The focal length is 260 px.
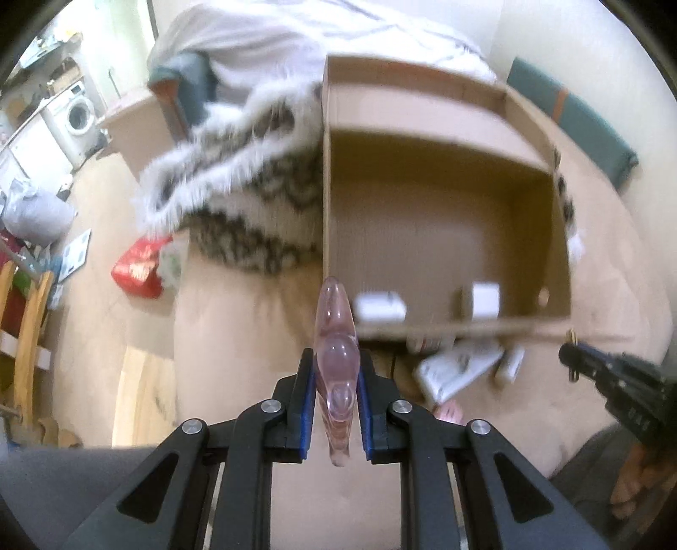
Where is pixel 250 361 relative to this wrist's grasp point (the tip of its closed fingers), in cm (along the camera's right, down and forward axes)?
(-9.1, 4.4, 12.9)

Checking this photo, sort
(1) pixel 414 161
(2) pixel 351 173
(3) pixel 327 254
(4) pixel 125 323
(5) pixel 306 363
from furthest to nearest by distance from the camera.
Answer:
(4) pixel 125 323 → (2) pixel 351 173 → (1) pixel 414 161 → (3) pixel 327 254 → (5) pixel 306 363

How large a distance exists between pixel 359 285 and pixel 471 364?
0.156 meters

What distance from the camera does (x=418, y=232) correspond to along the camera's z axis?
0.306 m

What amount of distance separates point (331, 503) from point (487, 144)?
0.405 m

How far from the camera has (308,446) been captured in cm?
7.2

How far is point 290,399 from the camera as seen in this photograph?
0.085 metres

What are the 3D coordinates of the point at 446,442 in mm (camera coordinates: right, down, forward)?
(34, 48, 65)

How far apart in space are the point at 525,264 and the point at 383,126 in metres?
0.262

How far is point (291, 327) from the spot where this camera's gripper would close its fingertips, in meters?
0.156

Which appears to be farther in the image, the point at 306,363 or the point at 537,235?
the point at 537,235

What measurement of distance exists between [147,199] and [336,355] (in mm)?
362

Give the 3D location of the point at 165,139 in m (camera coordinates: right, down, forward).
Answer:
(-0.501, -0.436, 0.551)

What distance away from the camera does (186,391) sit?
240 mm

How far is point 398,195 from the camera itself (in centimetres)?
30.7

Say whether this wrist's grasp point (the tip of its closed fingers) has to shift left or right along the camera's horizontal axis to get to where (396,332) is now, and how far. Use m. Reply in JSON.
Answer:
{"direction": "right", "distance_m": 0.048}

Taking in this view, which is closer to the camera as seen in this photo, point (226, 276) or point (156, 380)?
point (226, 276)

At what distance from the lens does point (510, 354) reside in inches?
10.18

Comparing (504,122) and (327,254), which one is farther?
(504,122)

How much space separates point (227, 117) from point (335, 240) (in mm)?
231

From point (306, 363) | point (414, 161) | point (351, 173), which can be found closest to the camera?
point (306, 363)

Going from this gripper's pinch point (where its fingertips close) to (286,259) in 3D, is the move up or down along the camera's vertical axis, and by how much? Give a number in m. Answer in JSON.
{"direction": "up", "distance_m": 0.068}

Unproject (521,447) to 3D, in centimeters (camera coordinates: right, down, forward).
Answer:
(22.7, 19.6, 21.4)

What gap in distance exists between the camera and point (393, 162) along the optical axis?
25.8cm

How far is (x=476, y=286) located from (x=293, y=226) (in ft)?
0.738

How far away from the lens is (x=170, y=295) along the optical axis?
0.778m

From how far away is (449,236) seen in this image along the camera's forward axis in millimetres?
307
